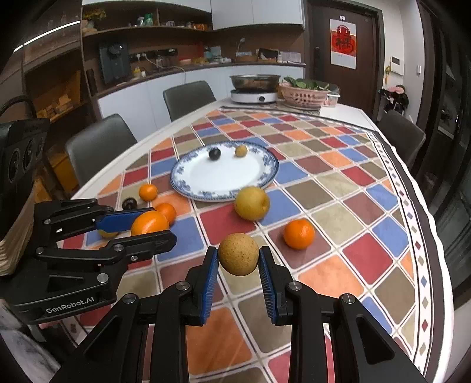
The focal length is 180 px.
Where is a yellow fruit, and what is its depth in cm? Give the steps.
Location: (252, 201)
Edges: (234, 203), (269, 203)
Size in pixels = 269 - 234 = 35 px
Physical size: about 4.8 cm
Depth = focal length * physical size / size in pixels = 180 * 4.8 / 35 = 24.7 cm
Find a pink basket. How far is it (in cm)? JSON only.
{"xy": [300, 97], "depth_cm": 65.8}
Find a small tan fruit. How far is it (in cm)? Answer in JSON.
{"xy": [238, 253], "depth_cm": 10.7}
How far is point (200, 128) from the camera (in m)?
0.572
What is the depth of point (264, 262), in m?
0.100
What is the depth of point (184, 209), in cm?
28.8
